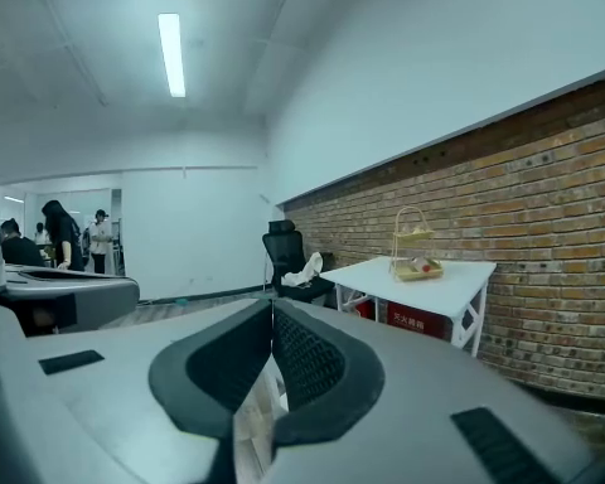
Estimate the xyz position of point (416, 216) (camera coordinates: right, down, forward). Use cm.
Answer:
(75.2, -14.8, 119.1)

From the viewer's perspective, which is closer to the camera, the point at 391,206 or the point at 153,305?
the point at 391,206

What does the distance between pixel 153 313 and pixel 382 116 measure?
3.32 meters

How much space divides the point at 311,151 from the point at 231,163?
158.0 centimetres

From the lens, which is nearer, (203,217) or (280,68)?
(280,68)

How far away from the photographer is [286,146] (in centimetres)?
238.8

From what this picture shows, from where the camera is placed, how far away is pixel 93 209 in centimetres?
318.0

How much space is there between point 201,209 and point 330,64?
255.9cm

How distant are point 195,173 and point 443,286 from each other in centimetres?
314.8

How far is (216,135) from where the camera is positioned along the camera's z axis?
8.648 ft

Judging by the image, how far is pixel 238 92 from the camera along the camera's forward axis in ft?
7.52

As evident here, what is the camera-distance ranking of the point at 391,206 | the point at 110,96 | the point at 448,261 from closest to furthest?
1. the point at 448,261
2. the point at 391,206
3. the point at 110,96

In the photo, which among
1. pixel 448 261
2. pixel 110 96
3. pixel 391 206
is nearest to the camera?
pixel 448 261

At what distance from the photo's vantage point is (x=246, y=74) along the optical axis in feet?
6.42

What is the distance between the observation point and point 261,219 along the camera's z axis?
10.131ft

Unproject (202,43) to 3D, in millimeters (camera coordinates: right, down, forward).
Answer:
(-1043, -2163, 1242)

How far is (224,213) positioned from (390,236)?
7.773 feet

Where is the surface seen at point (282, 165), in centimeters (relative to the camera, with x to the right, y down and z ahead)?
(-26.1, -107.6, 256.1)

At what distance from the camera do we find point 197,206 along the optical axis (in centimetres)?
262.6

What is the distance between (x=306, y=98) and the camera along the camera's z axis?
1752 millimetres

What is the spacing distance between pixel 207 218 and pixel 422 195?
2.73 meters

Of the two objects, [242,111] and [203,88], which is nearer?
[203,88]

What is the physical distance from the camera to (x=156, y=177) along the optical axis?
2.31 m
